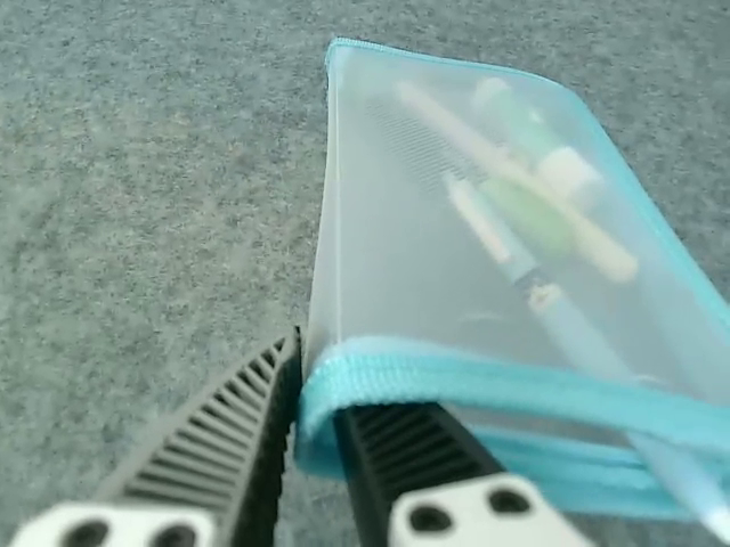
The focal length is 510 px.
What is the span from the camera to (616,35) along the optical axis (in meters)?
0.284

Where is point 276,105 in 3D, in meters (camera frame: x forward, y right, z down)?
(0.250, -0.043, -0.082)

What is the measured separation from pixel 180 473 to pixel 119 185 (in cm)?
17.5

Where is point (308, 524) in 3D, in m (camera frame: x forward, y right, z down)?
(0.164, -0.018, 0.079)

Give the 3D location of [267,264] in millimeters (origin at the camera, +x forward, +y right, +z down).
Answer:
(208, -39, -4)

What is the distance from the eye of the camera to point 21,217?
21.4 cm

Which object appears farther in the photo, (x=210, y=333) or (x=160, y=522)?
(x=210, y=333)

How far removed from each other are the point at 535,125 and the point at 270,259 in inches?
5.09

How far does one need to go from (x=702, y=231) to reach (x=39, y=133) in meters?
0.299

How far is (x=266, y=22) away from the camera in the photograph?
27.7 centimetres

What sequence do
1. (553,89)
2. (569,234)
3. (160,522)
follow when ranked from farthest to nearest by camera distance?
1. (553,89)
2. (569,234)
3. (160,522)

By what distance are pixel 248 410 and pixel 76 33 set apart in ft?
0.852

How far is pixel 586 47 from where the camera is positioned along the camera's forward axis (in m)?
0.279

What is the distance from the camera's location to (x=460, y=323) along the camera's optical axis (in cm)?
17.7

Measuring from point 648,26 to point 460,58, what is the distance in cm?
11.4

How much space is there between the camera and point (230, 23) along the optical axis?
0.276 m

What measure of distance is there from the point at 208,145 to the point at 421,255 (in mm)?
116

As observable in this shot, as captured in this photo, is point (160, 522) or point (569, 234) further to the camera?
point (569, 234)

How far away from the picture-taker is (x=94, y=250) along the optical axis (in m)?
0.208

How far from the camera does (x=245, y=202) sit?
0.729 ft

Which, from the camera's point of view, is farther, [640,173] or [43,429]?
[640,173]

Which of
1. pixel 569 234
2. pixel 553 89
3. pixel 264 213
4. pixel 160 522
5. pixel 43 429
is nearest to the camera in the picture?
pixel 160 522

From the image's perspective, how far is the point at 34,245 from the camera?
20.8 cm
